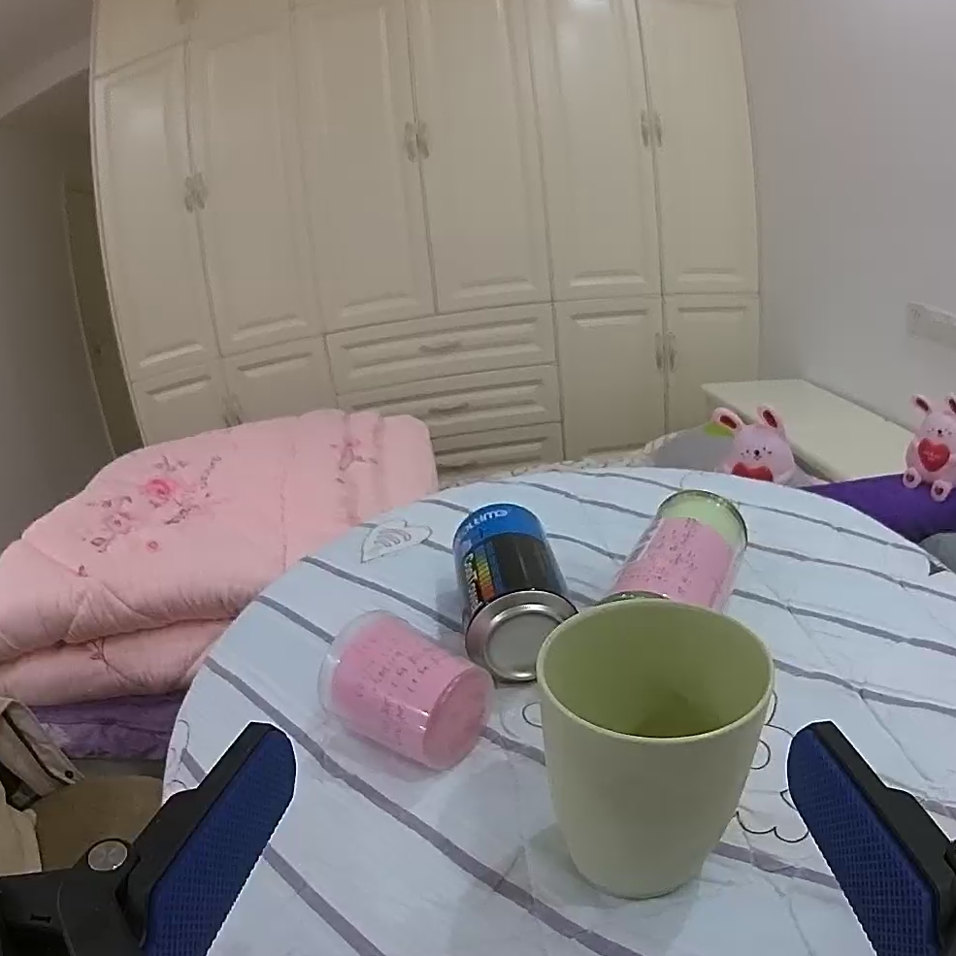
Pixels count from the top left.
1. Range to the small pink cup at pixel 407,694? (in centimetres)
26.7 cm
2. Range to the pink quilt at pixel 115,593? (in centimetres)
76.9 cm
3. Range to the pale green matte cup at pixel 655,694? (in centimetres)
23.7 cm
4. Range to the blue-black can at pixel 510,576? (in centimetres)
33.1 cm
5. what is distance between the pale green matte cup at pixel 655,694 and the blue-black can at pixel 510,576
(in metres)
0.122 m
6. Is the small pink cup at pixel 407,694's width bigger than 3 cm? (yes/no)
yes
